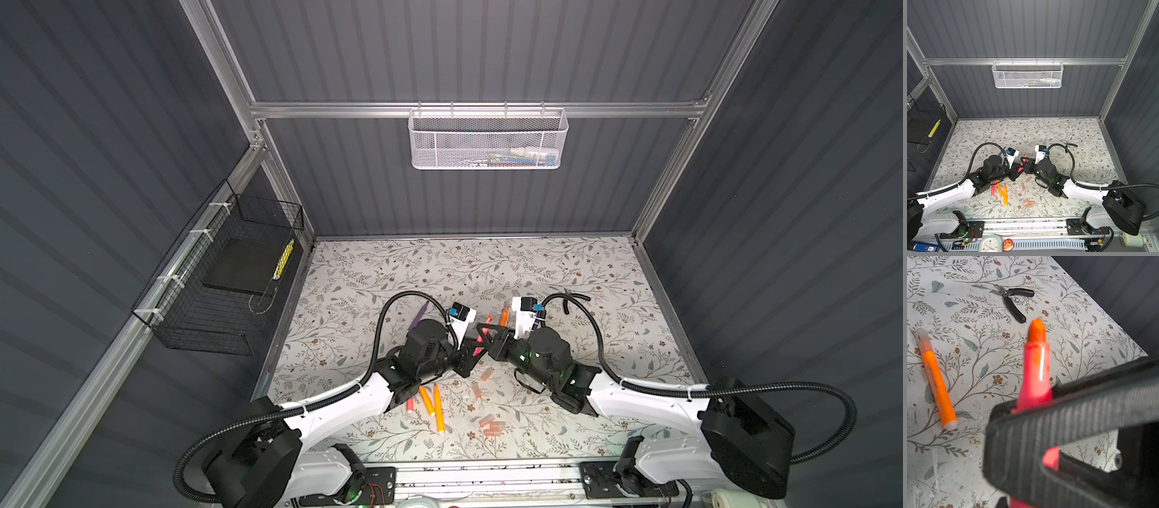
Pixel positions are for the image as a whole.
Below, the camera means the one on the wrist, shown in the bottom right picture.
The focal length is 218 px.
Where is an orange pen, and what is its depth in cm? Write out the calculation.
Location: (935, 380)
Edges: (919, 329), (952, 430)
Apparent span = √((952 - 919)² + (430 - 329)²) = 106 px
Actual span ≈ 13.4 cm
Depth = focal length · actual span / apparent span = 218 · 13.4 / 106 = 27.6 cm
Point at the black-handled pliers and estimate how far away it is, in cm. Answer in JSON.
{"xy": [1009, 301], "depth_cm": 40.5}
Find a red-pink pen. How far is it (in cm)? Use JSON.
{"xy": [1037, 377], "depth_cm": 6.7}
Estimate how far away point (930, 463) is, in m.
0.22
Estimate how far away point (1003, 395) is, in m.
0.30
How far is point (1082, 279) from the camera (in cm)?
65.7
